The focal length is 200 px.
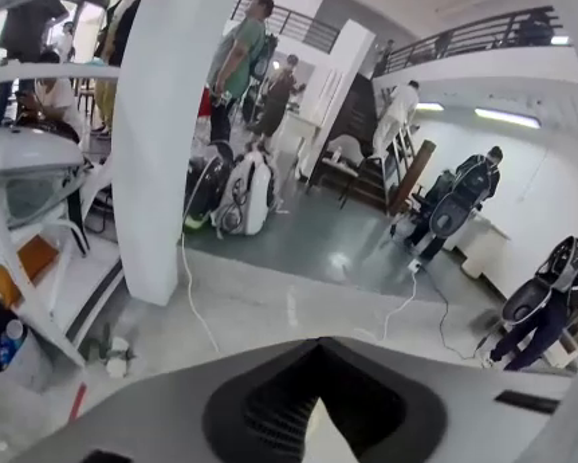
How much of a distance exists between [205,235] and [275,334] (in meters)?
0.651

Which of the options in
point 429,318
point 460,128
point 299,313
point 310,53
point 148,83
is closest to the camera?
point 148,83

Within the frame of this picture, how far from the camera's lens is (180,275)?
1.037 meters

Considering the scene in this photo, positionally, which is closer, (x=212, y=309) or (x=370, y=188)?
(x=212, y=309)

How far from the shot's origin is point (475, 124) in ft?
8.165

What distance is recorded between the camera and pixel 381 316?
1.275 m

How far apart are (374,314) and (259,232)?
959 millimetres

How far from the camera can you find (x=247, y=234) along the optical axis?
1.163 meters

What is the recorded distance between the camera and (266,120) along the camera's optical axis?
106.65 inches

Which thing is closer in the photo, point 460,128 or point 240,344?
point 240,344

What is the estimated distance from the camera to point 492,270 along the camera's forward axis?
77.92 inches

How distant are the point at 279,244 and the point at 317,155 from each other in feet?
4.939

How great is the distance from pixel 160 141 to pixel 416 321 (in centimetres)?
192.6

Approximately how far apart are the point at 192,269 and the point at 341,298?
85.7 cm

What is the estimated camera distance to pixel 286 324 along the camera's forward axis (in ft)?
3.569

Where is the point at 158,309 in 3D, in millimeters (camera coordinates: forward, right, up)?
(898, -660, -382)

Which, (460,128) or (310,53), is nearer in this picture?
(460,128)

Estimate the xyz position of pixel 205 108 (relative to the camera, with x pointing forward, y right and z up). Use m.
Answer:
(2.144, -1.002, 1.460)

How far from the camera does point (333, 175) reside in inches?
102.17

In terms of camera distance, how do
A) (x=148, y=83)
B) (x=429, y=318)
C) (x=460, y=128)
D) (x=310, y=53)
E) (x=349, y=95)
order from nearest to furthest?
(x=148, y=83)
(x=429, y=318)
(x=349, y=95)
(x=460, y=128)
(x=310, y=53)

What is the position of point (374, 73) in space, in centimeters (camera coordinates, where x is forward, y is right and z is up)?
(435.6, 218.9, 428.2)

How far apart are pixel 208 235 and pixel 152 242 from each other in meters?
0.331

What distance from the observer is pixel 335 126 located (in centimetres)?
218.0
